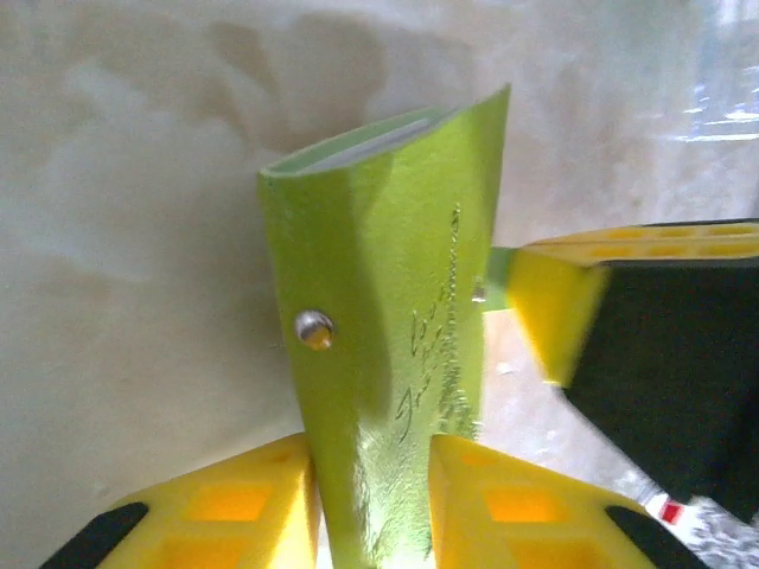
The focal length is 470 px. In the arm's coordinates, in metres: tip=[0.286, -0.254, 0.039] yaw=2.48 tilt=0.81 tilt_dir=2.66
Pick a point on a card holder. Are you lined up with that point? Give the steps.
Card holder: pixel (391, 320)
Where the gripper would land if it went straight down: (375, 458)
Error right in the image: about 0.000 m
Error up in the image: about 0.031 m
Image right, in the arm's axes = (cos(yaw), sin(yaw)) = (cos(2.48), sin(2.48)) = (-0.789, 0.614)
Image up, in the arm's axes = (-sin(yaw), cos(yaw)) = (-0.614, -0.789)
Move = error right * image right + error up * image up = 0.000 * (-0.789, 0.614) + 0.031 * (-0.614, -0.789) = (-0.019, -0.024) m
New position = tip + move = (0.286, -0.254) + (-0.019, -0.024) = (0.267, -0.278) m
Length of the move = sqrt((-0.019)^2 + (-0.024)^2) = 0.031 m
Lined up (within 0.02 m)? 0.031 >= 0.02, so no
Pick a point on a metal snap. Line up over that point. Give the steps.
Metal snap: pixel (313, 328)
Where the gripper would land if it went straight down: (375, 458)
Error right in the image: about -0.017 m
Error up in the image: about 0.035 m
Image right, in the arm's axes = (cos(yaw), sin(yaw)) = (cos(2.48), sin(2.48)) = (-0.789, 0.614)
Image up, in the arm's axes = (-sin(yaw), cos(yaw)) = (-0.614, -0.789)
Move = error right * image right + error up * image up = -0.017 * (-0.789, 0.614) + 0.035 * (-0.614, -0.789) = (-0.008, -0.038) m
New position = tip + move = (0.286, -0.254) + (-0.008, -0.038) = (0.278, -0.292) m
Length of the move = sqrt((-0.008)^2 + (-0.038)^2) = 0.039 m
Lined up already (within 0.02 m)? 0.039 >= 0.02, so no
